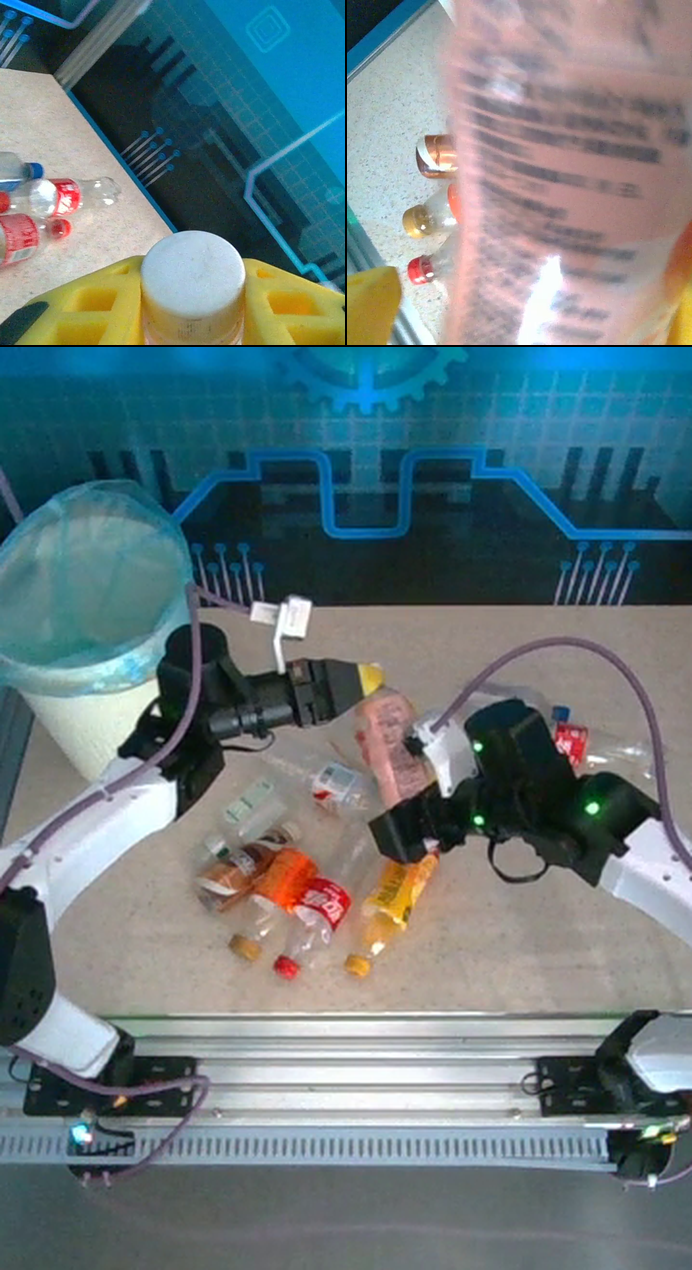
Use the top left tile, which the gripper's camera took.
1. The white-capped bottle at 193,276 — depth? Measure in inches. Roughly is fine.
~3 in.
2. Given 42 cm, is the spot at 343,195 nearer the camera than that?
No.
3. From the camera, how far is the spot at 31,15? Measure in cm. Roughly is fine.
~54 cm.
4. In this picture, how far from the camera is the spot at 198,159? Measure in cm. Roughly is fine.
~72 cm.
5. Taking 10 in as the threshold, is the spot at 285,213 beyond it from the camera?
Yes.
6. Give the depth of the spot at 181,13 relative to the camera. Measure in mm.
~645 mm.
